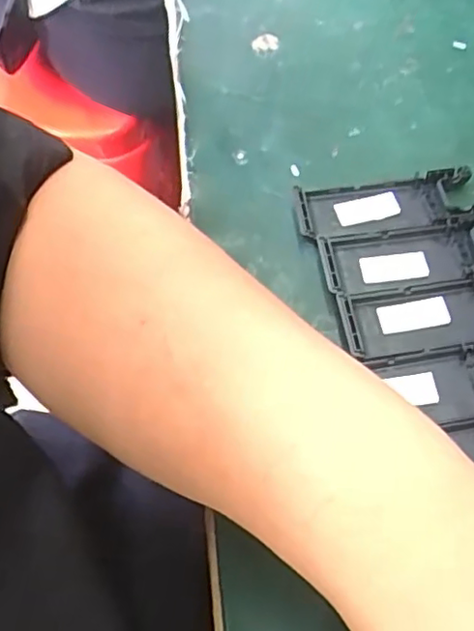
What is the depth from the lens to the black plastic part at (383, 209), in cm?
34.6
